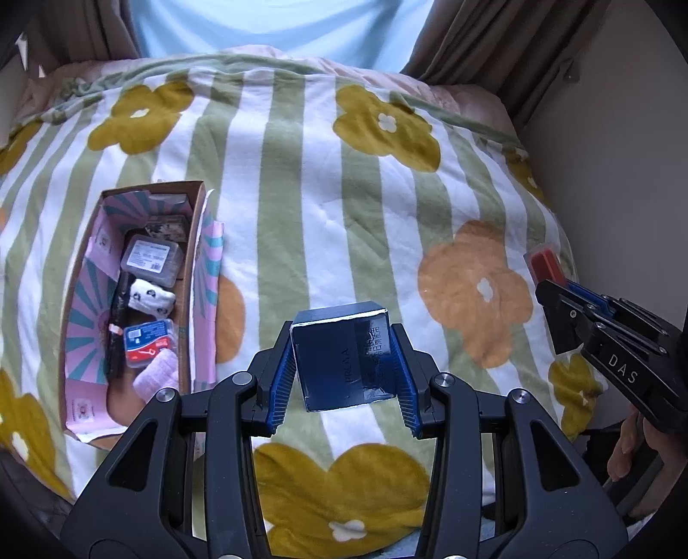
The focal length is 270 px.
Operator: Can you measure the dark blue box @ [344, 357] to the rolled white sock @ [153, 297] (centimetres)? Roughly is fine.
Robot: 32 cm
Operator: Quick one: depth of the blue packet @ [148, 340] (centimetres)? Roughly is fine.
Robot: 27 cm
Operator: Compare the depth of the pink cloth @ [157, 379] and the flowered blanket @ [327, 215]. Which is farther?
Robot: the flowered blanket
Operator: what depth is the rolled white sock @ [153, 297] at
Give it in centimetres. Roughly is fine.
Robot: 29 cm
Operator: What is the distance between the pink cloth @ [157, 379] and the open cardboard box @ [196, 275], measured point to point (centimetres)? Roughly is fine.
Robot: 14 cm
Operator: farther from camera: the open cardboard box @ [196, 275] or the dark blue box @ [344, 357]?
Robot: the open cardboard box
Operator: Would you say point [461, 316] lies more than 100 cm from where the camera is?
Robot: no
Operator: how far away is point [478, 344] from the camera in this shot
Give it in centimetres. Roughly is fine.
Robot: 41 cm
